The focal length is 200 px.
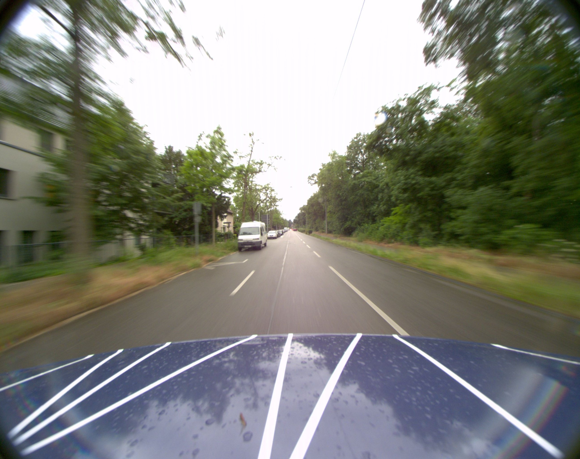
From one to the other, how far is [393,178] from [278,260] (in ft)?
46.9

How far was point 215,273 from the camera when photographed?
8.56m

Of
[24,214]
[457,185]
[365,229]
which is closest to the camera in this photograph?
[24,214]

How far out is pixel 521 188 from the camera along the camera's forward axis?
11296 millimetres

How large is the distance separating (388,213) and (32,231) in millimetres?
34338

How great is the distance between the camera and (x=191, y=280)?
7584 mm

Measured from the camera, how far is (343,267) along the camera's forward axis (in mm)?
9095

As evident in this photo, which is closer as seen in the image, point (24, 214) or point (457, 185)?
point (24, 214)

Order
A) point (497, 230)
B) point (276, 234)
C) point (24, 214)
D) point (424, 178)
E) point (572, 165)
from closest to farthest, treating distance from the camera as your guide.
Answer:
point (572, 165) → point (24, 214) → point (497, 230) → point (424, 178) → point (276, 234)

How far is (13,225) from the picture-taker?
381 inches

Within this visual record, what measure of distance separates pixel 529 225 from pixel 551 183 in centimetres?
244

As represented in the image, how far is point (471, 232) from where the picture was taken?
12.1 m

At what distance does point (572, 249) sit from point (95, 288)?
1808cm

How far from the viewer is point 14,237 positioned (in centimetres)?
968

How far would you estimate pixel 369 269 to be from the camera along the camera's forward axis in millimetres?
8386

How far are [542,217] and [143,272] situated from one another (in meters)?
19.0

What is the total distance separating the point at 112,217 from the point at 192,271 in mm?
6425

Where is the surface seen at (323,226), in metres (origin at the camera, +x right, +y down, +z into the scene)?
(11.28, -1.83, 71.18)

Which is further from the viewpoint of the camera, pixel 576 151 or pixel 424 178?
pixel 424 178

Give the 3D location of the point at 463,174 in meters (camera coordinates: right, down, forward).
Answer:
(13.90, -4.59, 16.42)

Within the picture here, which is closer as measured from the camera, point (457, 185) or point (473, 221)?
point (473, 221)

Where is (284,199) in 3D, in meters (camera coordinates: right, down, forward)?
(-1.78, -9.26, 58.72)

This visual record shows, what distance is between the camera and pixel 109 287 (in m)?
5.31
